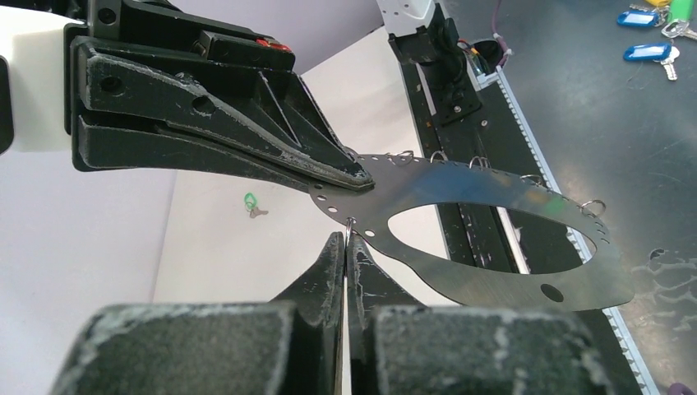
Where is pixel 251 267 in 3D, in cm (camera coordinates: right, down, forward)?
(-19.7, 13.6, 69.9)

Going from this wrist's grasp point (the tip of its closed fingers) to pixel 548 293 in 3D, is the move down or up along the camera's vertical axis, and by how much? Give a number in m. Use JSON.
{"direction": "down", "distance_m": 0.020}

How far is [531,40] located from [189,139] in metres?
0.594

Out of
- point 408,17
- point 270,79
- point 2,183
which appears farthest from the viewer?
point 2,183

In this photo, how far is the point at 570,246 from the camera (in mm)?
419

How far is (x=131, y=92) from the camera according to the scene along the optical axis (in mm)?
136

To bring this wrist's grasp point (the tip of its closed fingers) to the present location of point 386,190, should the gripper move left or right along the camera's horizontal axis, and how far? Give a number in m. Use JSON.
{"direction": "right", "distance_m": 0.020}

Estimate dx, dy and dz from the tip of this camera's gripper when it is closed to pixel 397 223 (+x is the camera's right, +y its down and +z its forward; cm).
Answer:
(7.7, 2.1, 41.7)

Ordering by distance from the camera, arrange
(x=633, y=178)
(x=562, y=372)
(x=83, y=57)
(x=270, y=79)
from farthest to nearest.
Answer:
(x=633, y=178) → (x=270, y=79) → (x=83, y=57) → (x=562, y=372)

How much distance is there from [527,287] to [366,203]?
7.4cm

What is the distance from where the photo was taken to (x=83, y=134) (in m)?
0.142

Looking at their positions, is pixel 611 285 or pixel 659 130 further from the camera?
pixel 659 130

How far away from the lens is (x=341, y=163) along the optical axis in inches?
6.75

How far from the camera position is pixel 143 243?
0.864 meters

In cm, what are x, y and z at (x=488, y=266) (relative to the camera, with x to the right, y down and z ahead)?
(18.2, 8.8, 46.2)

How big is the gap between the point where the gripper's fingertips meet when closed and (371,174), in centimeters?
5.0

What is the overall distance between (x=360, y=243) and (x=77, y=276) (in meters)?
0.826

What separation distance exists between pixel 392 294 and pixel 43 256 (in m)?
0.855

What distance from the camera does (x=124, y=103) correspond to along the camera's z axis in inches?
5.42

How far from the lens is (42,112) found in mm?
141

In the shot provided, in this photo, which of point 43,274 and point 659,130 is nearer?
point 659,130

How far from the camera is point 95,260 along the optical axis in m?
0.756

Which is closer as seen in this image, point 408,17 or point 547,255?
point 547,255

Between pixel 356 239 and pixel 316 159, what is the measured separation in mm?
48

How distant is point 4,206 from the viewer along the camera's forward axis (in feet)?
2.155

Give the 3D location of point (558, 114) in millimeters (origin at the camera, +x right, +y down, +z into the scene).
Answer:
(293, -118, 494)

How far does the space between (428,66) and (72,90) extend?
52.5 centimetres
